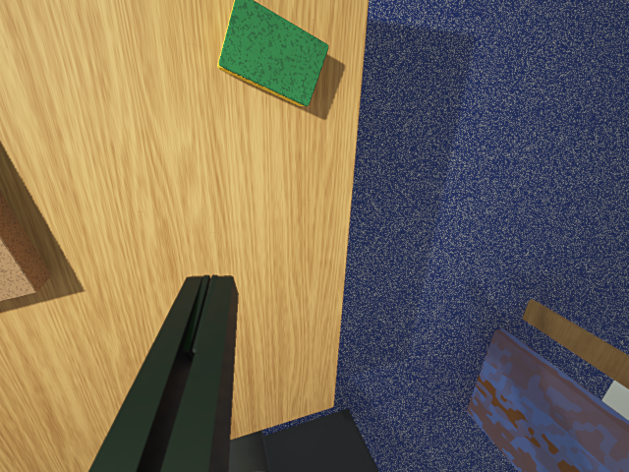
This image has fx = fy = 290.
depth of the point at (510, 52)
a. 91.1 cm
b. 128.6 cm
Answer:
b.
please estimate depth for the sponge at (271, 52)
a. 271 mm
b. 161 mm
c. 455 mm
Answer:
a.
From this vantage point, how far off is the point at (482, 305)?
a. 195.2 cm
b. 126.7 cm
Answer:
a.
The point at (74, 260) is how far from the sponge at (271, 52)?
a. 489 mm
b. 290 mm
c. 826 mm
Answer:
b.
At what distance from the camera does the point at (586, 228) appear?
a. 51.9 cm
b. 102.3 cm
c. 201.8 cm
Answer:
c.
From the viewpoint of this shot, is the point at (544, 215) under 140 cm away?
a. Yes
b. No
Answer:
b.
